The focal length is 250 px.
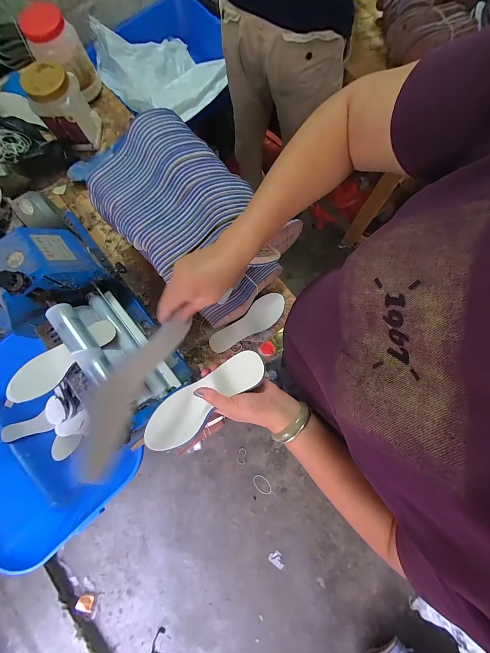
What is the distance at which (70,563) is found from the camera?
1.19m

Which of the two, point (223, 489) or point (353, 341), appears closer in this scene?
point (353, 341)

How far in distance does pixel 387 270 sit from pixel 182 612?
5.643 feet

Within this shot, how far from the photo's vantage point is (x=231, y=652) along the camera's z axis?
1131 mm

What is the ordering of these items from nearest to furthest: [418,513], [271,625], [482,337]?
1. [482,337]
2. [418,513]
3. [271,625]

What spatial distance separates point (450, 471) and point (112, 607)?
173.2 cm

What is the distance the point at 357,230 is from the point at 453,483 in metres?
1.40

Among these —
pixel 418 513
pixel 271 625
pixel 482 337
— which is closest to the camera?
pixel 482 337

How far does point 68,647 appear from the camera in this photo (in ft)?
3.56

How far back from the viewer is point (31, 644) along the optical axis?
1.07 m

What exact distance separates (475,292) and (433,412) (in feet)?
0.26

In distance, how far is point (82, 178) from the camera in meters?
0.79

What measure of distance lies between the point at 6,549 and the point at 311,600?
1.25 meters

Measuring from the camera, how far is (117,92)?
109.4cm

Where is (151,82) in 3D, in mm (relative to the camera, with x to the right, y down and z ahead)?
(-411, -1074, 1107)

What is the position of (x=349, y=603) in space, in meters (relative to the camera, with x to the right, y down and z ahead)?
(0.473, 1.255, 1.138)

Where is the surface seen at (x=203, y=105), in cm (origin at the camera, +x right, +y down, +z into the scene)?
(-17.8, -93.8, 106.9)

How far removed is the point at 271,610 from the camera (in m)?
1.15

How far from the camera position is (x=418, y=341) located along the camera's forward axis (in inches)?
6.75

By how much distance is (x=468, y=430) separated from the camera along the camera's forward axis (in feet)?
0.48

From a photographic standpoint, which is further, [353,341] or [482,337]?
[353,341]

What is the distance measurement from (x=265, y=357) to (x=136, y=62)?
142.0 cm

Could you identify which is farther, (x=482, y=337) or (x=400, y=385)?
(x=400, y=385)
